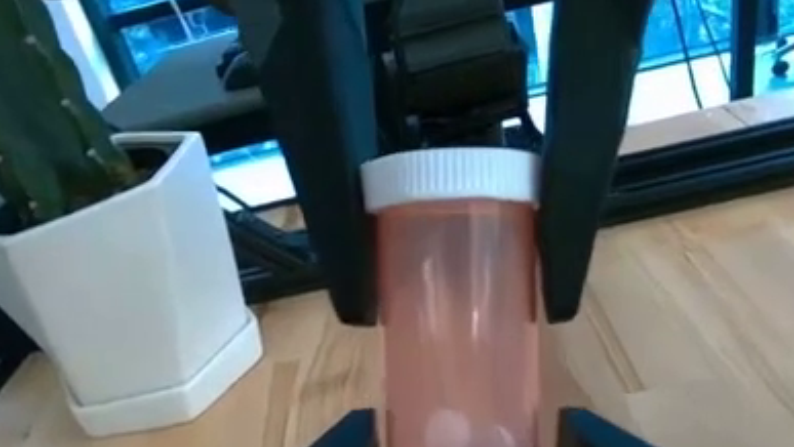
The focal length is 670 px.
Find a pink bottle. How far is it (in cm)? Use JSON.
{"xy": [454, 390], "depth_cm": 9.5}
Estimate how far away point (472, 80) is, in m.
0.41
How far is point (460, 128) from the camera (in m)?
0.43
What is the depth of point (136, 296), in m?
0.35
